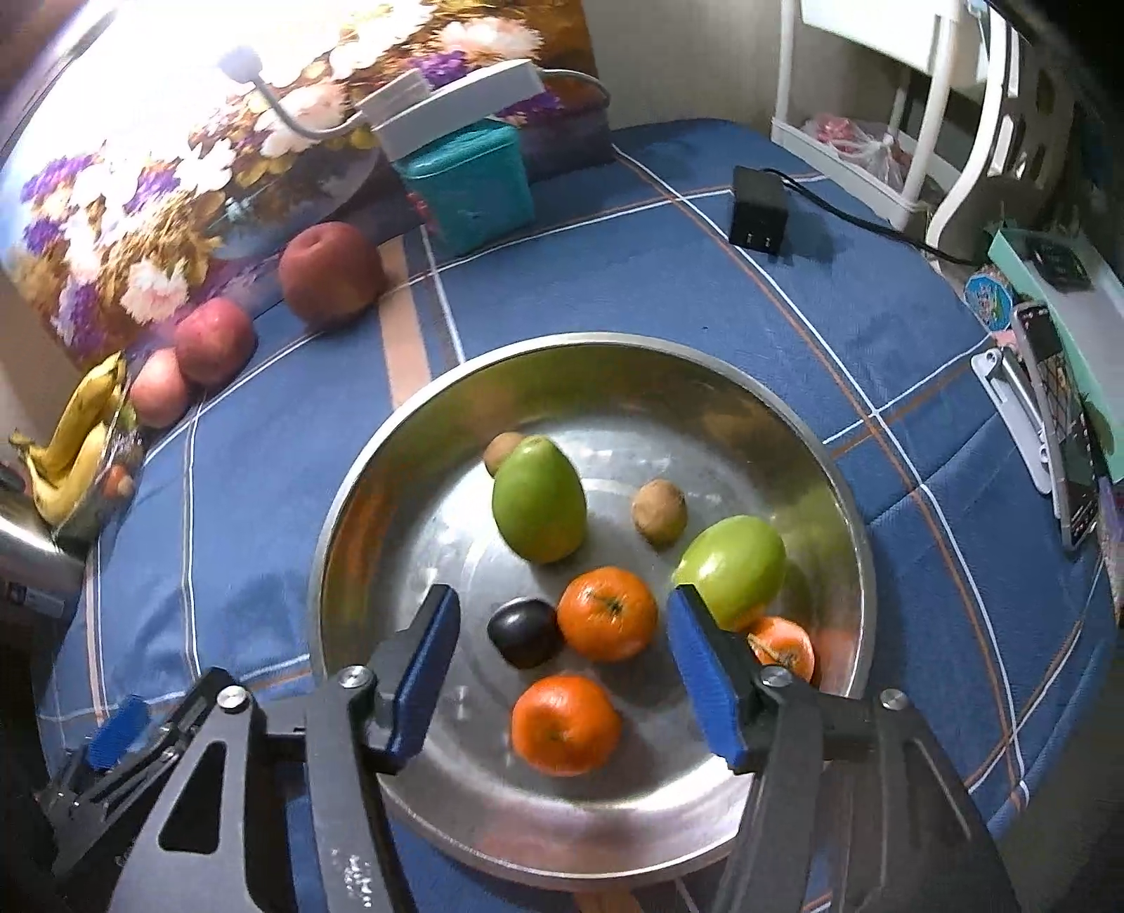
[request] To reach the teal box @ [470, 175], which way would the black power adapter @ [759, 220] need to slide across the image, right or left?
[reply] Left
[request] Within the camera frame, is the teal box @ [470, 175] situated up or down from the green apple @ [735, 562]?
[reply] Up
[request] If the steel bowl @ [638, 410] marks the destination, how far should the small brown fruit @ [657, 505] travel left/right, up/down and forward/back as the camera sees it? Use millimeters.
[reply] Left: 2 millimetres, up: 43 millimetres, forward: 31 millimetres
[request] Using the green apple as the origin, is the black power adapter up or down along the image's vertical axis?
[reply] Up
